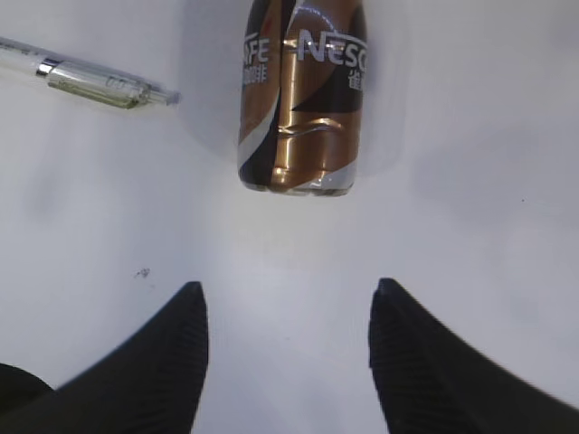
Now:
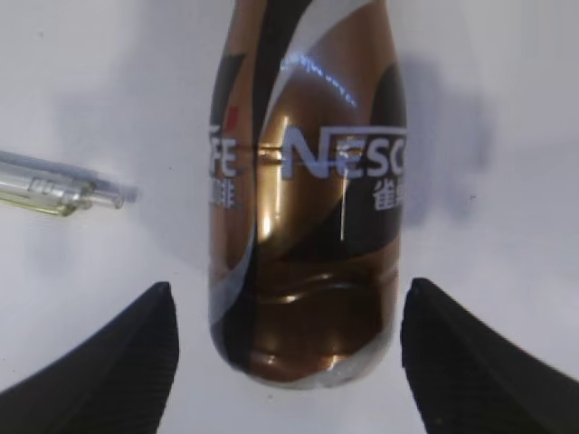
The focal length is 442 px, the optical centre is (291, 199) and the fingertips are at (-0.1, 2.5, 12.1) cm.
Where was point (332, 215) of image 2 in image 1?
[325, 85]
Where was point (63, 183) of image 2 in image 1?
[130, 83]
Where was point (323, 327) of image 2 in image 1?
[318, 152]
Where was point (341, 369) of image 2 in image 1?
[327, 180]
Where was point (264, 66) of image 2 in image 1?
out of view
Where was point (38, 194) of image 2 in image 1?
[113, 89]
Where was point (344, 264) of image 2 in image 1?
[331, 115]
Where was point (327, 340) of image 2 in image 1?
[320, 160]
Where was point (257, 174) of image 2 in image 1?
[282, 58]
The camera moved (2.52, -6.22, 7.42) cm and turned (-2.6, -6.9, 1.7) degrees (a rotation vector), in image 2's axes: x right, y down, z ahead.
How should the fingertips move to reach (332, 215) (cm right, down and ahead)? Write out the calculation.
Same point in image 1: (325, 85)
Lens distortion: small
With the camera's turn undone = (325, 85) rotated by (2.6, 6.9, -1.7) degrees = (376, 59)
Disparity in y = 59 - 215 = -156 px
Pixels from centre = 59 - 199 = -140 px
Depth = (focal length × move down - pixels from centre × move ahead) / disparity = (442 × (-6.22) - (-140) × 7.42) / (-156) = (-2749.24 - (-1038.8)) / (-156) = -1710.44 / (-156) = 11.0 cm
Right of the camera = (x - centre x) × depth / focal length = (332 - 291) × 11.0 / 442 = 1.0 cm
Down from the camera = (y - centre y) × depth / focal length = (215 - 199) × 11.0 / 442 = 0.4 cm
Offset = (right, down, depth) - fingertips = (1.0, 0.4, 11.0) - (-0.1, 2.5, 12.1) = (1.1, -2.1, -1.1) cm
Would closing now pinch that exact spot? no
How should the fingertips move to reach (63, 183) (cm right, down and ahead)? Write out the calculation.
Same point in image 1: (130, 83)
Lens distortion: small
With the camera's turn undone = (130, 83) rotated by (2.6, 6.9, -1.7) degrees = (183, 70)
Disparity in x = 183 - 63 = 120 px
Pixels from centre = 183 - 291 = -108 px
Depth = (focal length × move right - pixels from centre × move ahead) / disparity = (442 × 2.52 - (-108) × 7.42) / 120 = (1113.84 - (-801.36)) / 120 = 1915.2 / 120 = 16.0 cm
Right of the camera = (x - centre x) × depth / focal length = (63 - 291) × 16.0 / 442 = -8.3 cm
Down from the camera = (y - centre y) × depth / focal length = (183 - 199) × 16.0 / 442 = -0.6 cm
Offset = (right, down, depth) - fingertips = (-8.3, -0.6, 16.0) - (-0.1, 2.5, 12.1) = (-8.2, -3.1, 3.9) cm
Would closing now pinch that exact spot? no
